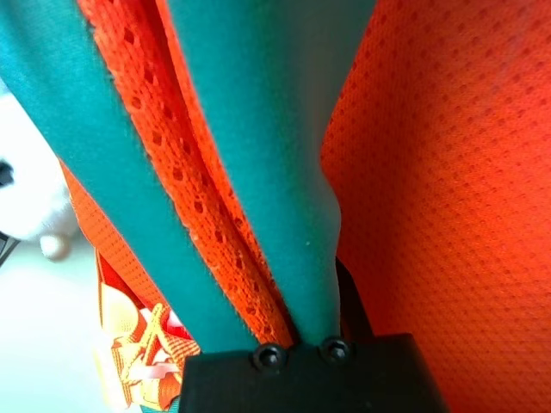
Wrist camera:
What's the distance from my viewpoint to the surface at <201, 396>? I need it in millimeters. Somewhere near 66 mm.
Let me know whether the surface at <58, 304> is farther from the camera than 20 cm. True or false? true
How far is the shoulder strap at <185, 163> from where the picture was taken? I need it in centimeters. That's 6.4 cm.
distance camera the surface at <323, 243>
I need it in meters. Estimated at 0.072 m.
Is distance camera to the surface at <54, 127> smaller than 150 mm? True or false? true
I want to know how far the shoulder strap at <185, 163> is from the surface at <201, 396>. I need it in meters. Straight line: 0.045 m.
